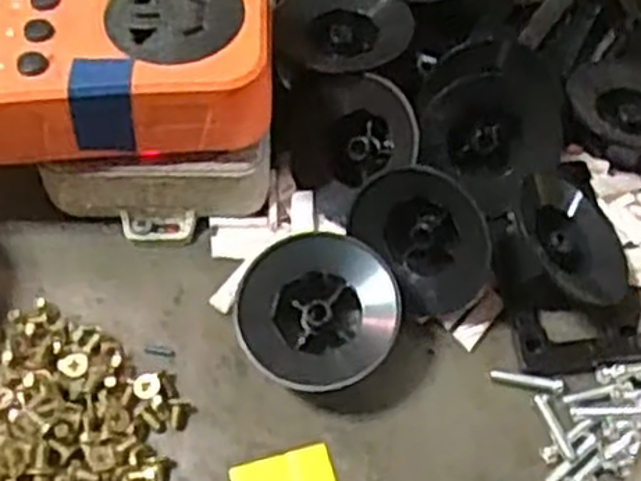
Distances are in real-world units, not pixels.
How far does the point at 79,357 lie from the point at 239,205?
0.073m

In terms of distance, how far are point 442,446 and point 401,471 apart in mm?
15

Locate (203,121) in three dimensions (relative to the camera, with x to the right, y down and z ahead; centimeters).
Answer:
(-3.5, -3.6, 27.5)

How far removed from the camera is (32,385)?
0.274 metres

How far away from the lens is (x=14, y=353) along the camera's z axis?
0.282 m

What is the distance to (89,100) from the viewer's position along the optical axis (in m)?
0.267

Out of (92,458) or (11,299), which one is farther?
(11,299)

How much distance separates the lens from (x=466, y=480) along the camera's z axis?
0.877 ft

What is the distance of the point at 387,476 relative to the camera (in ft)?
0.880

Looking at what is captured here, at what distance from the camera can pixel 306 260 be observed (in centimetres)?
28.1

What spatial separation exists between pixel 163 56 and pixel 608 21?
192mm

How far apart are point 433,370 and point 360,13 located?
0.129 m

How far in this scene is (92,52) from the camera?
27.0 cm

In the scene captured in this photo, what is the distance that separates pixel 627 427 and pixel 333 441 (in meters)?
0.089

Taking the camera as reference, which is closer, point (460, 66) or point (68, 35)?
point (68, 35)

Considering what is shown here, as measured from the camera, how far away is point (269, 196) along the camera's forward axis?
0.315 meters

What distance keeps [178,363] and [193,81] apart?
0.088 meters

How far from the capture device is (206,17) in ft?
0.912

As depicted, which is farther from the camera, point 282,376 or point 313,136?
point 313,136

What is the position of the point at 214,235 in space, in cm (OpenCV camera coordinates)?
(-3.6, -0.2, 31.1)

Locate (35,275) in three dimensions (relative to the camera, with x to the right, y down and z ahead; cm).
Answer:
(-9.4, 1.2, 30.3)
